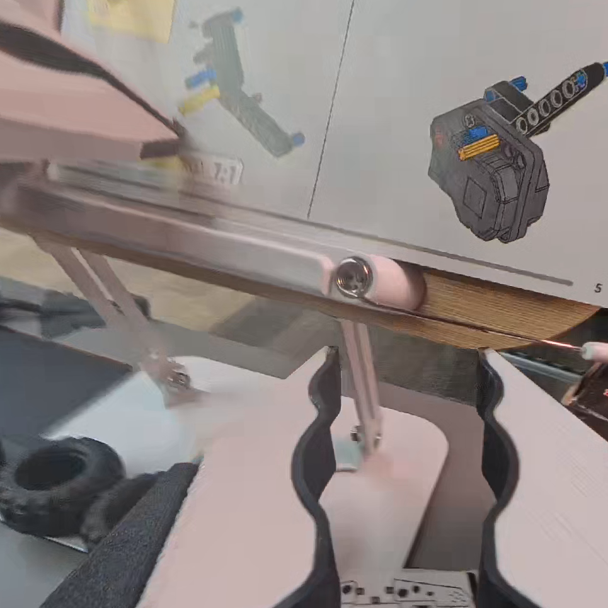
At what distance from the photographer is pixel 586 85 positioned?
0.443ft

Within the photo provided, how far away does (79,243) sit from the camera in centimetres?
20.6

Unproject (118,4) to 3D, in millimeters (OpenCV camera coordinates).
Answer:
(-53, -89, 198)

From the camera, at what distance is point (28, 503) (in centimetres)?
25.6

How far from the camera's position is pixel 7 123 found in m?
0.144

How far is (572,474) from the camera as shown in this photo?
78 mm

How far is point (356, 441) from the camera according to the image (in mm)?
291

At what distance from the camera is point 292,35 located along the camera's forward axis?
17.2 centimetres

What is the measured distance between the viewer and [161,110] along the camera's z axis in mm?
191

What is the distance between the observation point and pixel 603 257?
0.129m
